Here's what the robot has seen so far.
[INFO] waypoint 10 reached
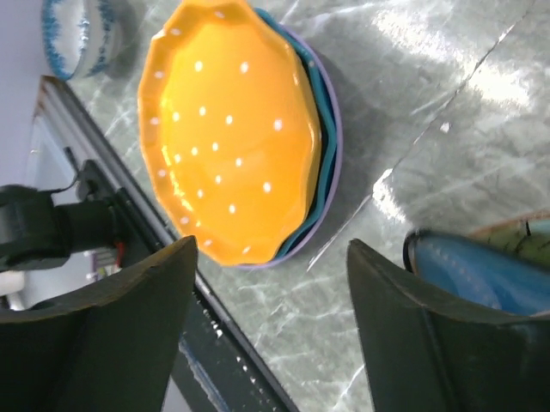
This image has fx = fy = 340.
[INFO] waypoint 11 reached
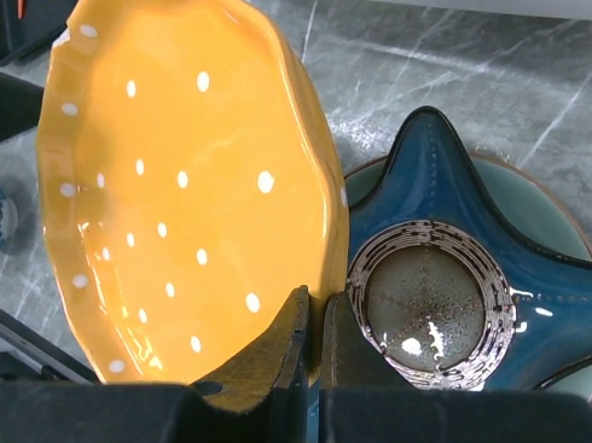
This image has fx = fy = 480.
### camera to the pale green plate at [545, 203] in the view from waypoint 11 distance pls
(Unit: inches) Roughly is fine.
The camera is 9 in from the pale green plate at [545, 203] in the view from waypoint 11.

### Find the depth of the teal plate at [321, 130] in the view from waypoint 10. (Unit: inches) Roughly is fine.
Roughly 8 in from the viewpoint.

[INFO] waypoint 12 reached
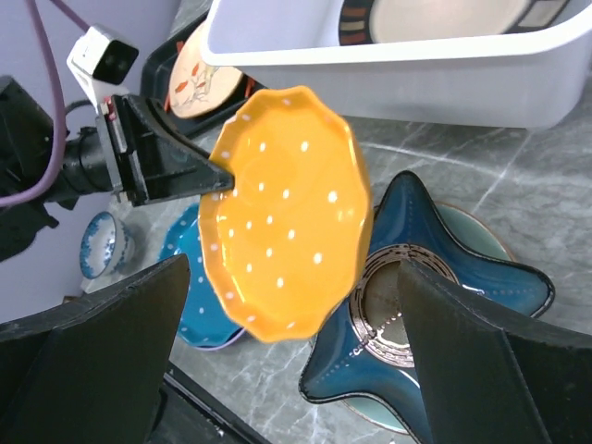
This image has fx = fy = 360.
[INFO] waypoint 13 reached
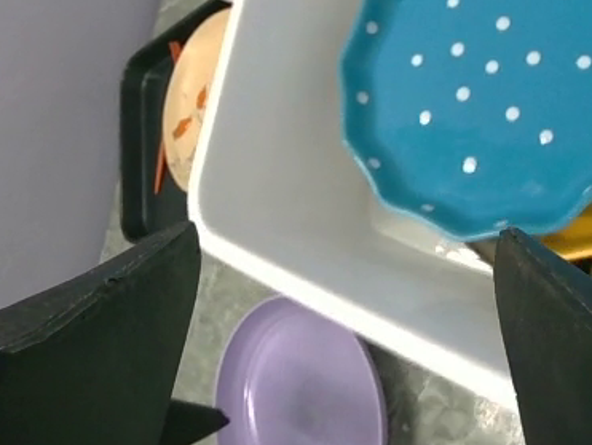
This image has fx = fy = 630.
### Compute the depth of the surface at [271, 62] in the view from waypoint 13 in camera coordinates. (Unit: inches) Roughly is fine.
Close to 16 in.

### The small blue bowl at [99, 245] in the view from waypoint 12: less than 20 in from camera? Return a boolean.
False

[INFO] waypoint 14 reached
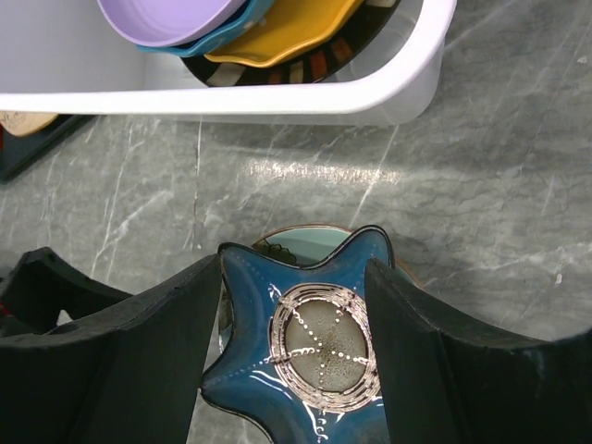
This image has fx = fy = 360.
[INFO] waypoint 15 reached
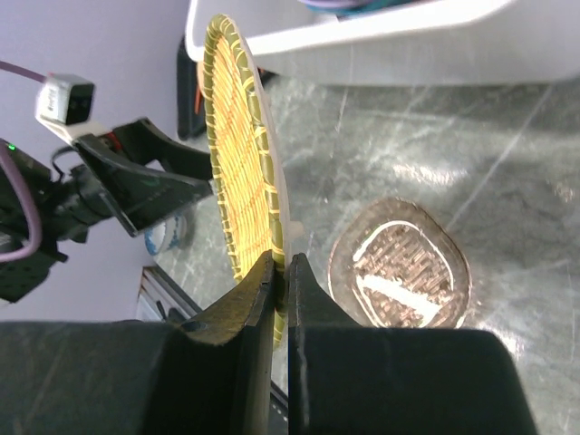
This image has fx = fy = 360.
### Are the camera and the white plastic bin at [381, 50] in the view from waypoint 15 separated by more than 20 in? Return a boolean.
False

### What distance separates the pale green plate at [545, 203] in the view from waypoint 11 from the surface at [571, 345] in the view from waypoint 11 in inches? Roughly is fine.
Estimated: 3 in.

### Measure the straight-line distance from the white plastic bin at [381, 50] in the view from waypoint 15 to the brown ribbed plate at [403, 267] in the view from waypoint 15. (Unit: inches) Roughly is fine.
8 in or so.

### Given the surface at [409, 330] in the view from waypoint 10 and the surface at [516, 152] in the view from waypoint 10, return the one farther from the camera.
The farther one is the surface at [516, 152] in the view from waypoint 10.

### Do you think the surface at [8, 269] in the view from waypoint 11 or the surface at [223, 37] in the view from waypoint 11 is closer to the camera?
I'd say the surface at [223, 37] in the view from waypoint 11.

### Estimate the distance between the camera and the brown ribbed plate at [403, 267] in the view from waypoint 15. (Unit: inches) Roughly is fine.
That's 14 in.

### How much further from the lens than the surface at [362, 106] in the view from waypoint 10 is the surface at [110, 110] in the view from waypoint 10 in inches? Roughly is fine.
It's 8 in farther away.

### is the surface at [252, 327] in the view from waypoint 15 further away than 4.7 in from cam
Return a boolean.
False

